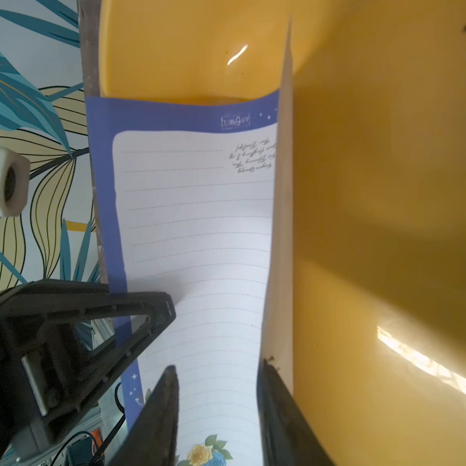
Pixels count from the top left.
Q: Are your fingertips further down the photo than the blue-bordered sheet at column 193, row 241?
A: Yes
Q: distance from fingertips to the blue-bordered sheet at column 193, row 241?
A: 7.8 centimeters
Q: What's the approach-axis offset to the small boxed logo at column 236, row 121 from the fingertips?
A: 9.4 centimeters
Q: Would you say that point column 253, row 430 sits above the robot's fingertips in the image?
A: No
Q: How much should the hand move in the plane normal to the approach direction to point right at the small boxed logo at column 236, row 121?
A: Right by 0.9 centimeters / up by 7.3 centimeters
